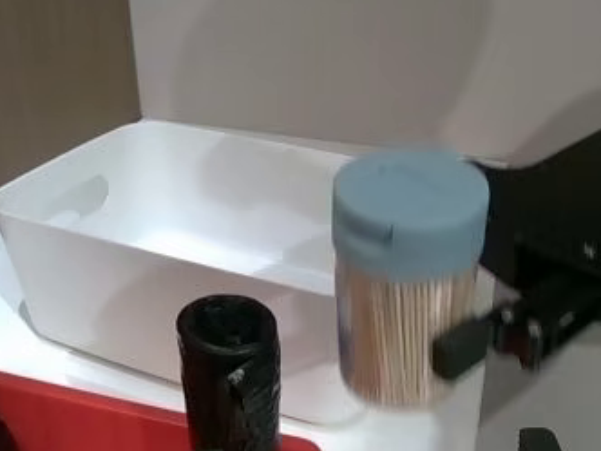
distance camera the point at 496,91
~835 mm
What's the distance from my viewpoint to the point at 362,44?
~852 mm
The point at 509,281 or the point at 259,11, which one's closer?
The point at 509,281
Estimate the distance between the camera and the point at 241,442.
~313 mm
